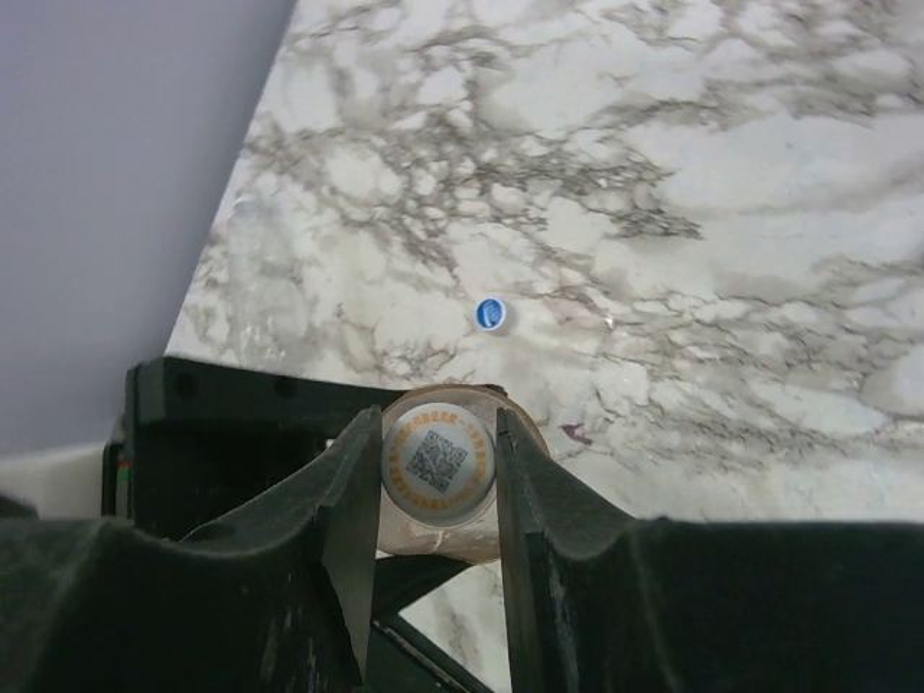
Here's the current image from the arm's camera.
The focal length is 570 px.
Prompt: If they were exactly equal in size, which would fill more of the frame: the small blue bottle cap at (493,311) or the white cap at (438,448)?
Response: the white cap

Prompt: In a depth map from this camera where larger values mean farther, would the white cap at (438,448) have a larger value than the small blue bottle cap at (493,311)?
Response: no

